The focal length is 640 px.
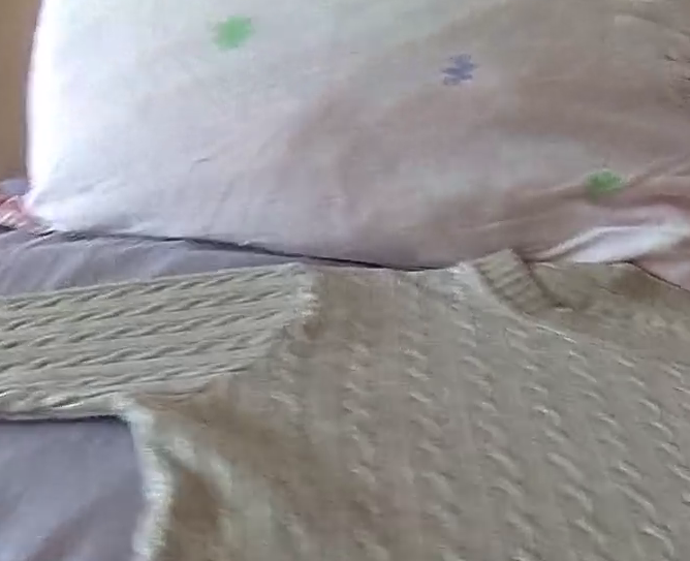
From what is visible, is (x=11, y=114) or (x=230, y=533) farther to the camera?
(x=11, y=114)

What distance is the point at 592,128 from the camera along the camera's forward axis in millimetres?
358

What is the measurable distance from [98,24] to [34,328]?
197 millimetres

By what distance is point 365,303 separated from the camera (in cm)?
34.1

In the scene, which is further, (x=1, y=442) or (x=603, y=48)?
(x=603, y=48)

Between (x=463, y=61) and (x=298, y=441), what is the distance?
23.1 centimetres

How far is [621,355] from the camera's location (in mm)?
317

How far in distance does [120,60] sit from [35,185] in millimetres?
113

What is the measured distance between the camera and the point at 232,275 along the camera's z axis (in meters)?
0.360

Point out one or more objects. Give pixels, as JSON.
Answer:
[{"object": "cream cable-knit sweater", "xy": [502, 553]}]

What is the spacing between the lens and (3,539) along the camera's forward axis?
0.607 feet

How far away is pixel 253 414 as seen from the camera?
0.246 m

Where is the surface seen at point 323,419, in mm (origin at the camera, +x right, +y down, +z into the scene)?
(-9, 55, 248)

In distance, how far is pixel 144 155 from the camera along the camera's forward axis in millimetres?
375

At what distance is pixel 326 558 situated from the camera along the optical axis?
184 millimetres

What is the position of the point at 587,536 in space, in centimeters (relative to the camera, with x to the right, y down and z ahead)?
(8.5, 8.9, 19.9)

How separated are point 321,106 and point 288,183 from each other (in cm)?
4.9
